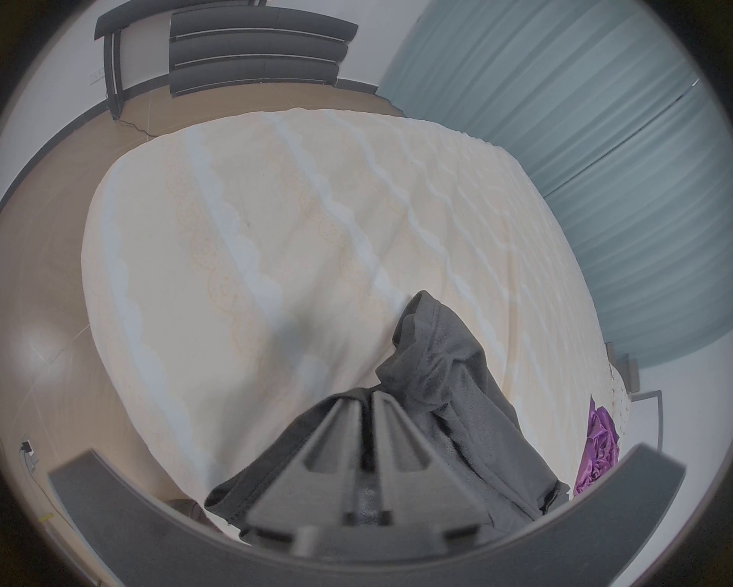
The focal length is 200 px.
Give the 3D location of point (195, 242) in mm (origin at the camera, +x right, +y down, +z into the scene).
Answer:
(-96, -29, 89)

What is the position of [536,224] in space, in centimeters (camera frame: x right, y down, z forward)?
(48.2, -19.4, 42.9)

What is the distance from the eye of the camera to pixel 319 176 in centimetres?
14.2

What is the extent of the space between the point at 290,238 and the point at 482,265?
0.201 metres

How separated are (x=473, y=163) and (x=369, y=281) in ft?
1.287

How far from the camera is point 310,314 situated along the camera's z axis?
0.352ft

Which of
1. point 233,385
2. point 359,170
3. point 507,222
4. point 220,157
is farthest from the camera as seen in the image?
point 507,222

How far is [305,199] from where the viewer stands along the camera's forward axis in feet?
0.427

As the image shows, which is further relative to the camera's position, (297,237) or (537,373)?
(537,373)

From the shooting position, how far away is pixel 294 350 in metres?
0.098

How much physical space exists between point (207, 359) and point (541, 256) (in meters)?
0.549

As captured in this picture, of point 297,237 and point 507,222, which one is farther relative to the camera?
point 507,222

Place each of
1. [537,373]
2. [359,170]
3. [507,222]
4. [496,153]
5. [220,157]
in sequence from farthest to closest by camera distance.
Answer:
[496,153], [507,222], [537,373], [359,170], [220,157]

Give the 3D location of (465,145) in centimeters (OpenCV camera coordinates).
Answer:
(23.2, -34.4, 36.1)

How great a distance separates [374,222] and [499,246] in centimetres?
20.3

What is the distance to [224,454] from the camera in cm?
6.5

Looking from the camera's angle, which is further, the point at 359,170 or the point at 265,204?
the point at 359,170

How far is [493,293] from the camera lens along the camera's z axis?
196mm

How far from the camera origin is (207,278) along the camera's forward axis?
8.8cm

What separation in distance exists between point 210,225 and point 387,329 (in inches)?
5.00

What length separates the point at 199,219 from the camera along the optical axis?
0.092 m

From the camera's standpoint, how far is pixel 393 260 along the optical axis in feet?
0.481
